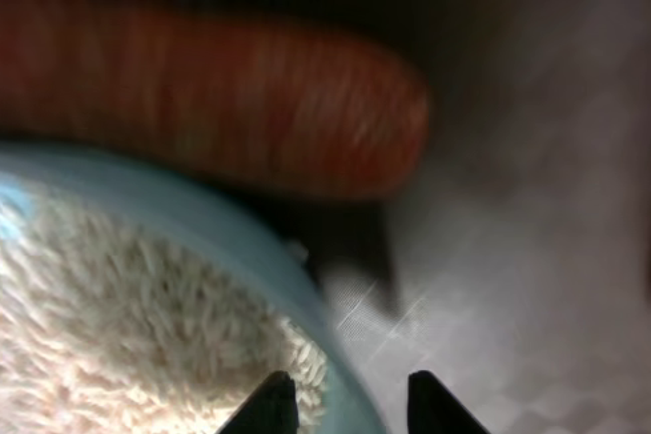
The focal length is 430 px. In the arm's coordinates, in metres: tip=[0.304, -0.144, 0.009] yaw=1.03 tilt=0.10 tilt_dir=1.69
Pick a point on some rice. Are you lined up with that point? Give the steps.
Rice: pixel (111, 345)
Where the gripper would land: (341, 381)
Gap right in the image ≈ -0.050 m
Gap up in the image ≈ 0.011 m
Image right, in the arm's axes = (cos(yaw), sin(yaw)) = (cos(1.03), sin(1.03)) = (0.515, 0.857)
Image up, in the arm's axes = (-sin(yaw), cos(yaw)) = (-0.857, 0.515)
Move = gap right × image right + gap up × image up = -0.050 × (0.515, 0.857) + 0.011 × (-0.857, 0.515) = (-0.035, -0.037) m
New position = tip + move = (0.304, -0.144) + (-0.035, -0.037) = (0.269, -0.181) m
Length of the move = √((-0.035)² + (-0.037)²) = 0.051 m
Lined up (within 0.02 m)? 0.051 ≥ 0.02, so no
